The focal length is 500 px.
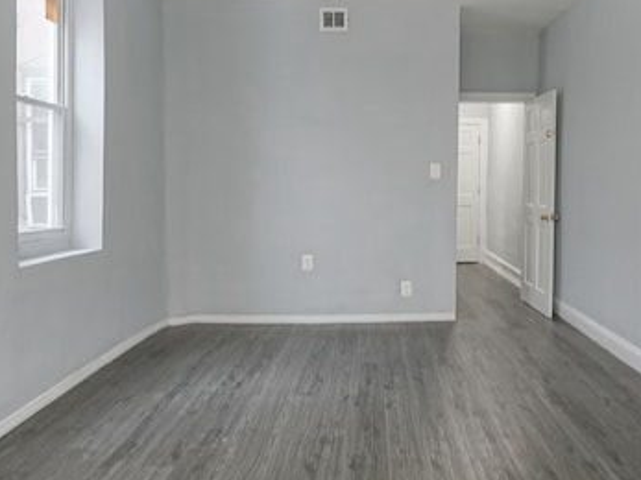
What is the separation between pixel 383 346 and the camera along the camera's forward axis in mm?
3753

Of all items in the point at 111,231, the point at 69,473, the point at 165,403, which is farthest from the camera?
the point at 111,231

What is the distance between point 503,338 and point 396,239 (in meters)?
1.19

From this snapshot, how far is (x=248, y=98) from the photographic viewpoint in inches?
169

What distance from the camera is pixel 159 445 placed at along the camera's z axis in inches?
97.8

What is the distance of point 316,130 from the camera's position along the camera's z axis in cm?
426

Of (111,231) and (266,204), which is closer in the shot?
(111,231)

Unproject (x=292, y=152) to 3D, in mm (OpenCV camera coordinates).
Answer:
(-210, -755, 4306)

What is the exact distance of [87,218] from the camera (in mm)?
3482

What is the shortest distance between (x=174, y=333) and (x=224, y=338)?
0.46 metres

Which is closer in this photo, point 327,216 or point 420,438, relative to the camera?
point 420,438

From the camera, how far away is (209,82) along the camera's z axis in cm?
430

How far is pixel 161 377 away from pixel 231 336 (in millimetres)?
850

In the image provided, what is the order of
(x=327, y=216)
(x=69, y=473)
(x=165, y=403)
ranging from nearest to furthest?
(x=69, y=473), (x=165, y=403), (x=327, y=216)

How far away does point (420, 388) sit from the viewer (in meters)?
2.96

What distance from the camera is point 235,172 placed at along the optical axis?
4.36m

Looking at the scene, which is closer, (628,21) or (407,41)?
(628,21)

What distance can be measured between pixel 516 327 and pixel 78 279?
126 inches

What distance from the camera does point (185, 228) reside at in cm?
446

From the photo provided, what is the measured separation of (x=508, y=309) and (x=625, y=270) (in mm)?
1612

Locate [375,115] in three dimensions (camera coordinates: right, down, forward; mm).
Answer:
(489, -1068, 4195)

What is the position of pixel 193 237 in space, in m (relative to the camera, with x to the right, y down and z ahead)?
(-1.04, -0.04, 4.46)

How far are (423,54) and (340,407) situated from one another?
9.51 feet
